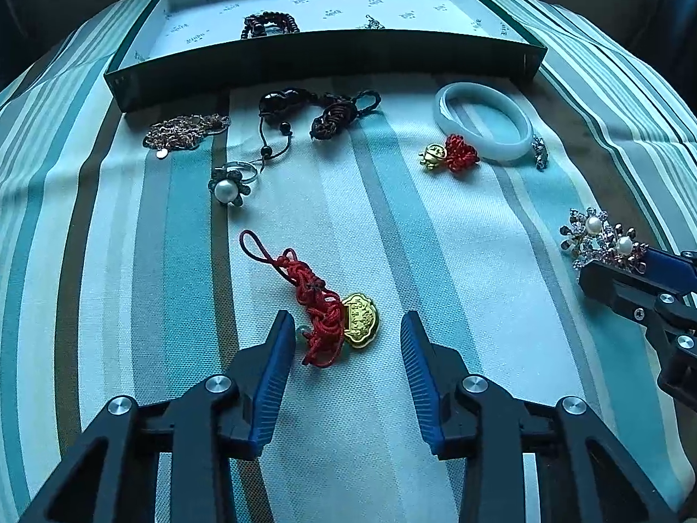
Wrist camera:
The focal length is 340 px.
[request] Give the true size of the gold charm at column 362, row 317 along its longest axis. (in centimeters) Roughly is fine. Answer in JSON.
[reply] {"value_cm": 2}
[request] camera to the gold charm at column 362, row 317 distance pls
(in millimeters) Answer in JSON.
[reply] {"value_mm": 128}
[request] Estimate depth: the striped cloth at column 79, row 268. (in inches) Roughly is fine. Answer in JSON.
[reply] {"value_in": 5}
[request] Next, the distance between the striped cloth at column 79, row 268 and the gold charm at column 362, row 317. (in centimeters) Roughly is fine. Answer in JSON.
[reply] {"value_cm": 14}
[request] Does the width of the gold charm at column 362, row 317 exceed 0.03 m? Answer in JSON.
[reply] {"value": false}
